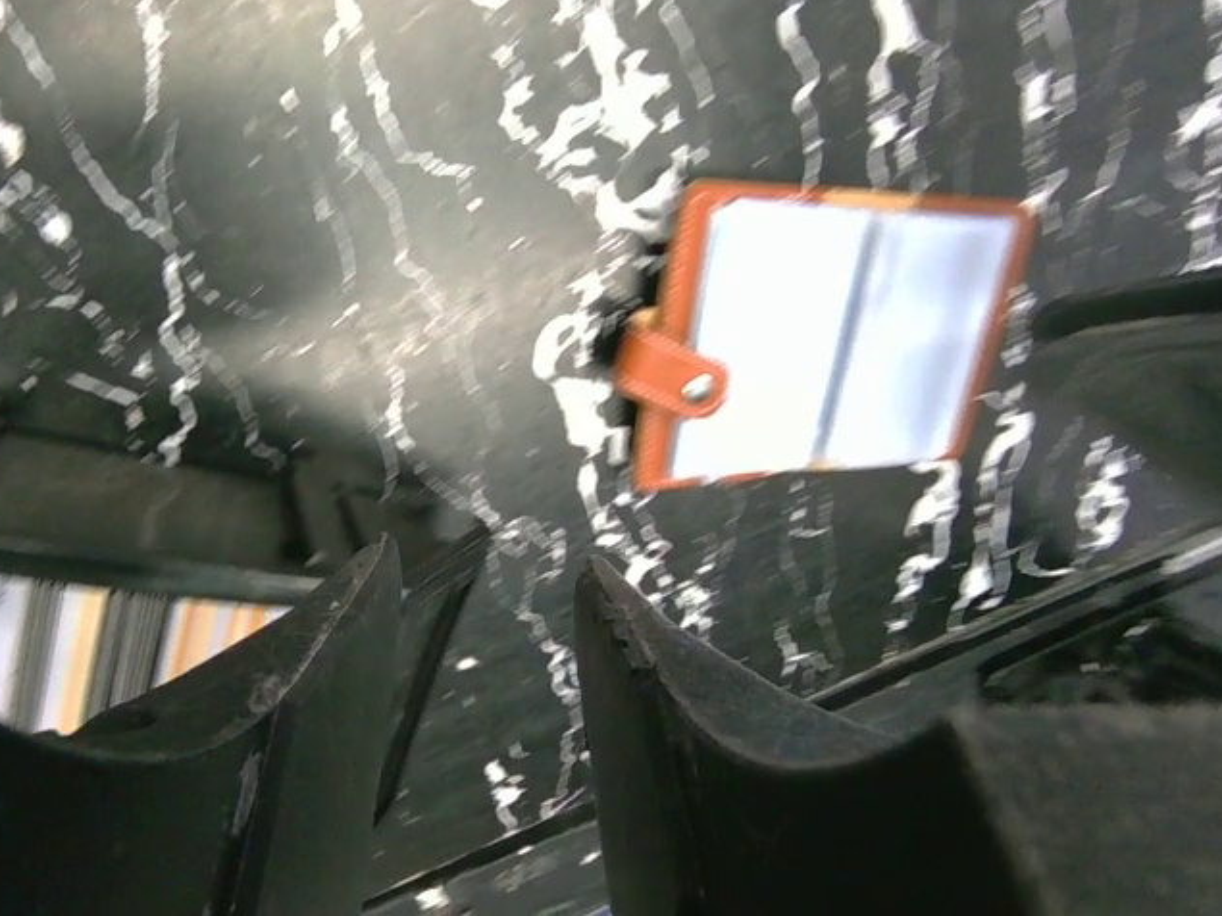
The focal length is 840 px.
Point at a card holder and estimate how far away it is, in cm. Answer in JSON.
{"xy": [807, 349], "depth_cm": 29.1}
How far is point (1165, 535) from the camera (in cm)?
42.8
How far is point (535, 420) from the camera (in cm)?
28.1
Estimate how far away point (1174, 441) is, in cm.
20.1
